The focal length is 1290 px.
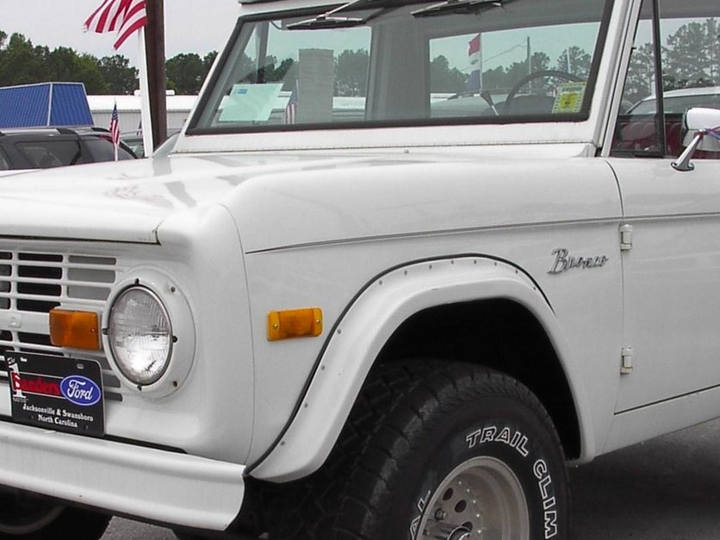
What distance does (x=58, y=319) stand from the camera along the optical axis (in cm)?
283

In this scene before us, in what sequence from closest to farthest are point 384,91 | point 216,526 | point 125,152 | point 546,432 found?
point 216,526, point 546,432, point 384,91, point 125,152

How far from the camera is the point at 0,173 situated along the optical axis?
13.2 ft

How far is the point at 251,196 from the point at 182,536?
4.06ft

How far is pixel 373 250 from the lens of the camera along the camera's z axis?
2.94 m

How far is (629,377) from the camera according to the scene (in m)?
3.71

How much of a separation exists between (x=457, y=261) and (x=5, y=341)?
1094 mm

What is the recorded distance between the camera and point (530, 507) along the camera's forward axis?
3.31 meters

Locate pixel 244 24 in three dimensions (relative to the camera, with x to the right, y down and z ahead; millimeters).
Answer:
(-431, -910, 4831)

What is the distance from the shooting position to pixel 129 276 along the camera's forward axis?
274 cm

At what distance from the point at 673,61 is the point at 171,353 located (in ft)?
7.51

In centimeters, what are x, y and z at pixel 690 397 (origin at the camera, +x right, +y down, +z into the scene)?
(103, 40, 404)

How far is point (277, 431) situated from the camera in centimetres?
276

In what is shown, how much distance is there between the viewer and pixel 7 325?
2960mm

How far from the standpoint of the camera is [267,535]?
10.3ft

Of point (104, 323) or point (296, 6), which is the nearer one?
point (104, 323)

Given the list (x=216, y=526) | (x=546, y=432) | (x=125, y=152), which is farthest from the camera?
(x=125, y=152)

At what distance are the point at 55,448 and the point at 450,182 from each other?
1131 millimetres

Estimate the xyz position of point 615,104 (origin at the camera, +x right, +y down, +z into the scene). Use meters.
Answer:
(0.76, -0.49, 3.91)

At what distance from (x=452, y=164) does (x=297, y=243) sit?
0.67 m

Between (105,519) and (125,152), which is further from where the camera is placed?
(125,152)

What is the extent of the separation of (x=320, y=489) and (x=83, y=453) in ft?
1.79

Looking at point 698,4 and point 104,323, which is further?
point 698,4
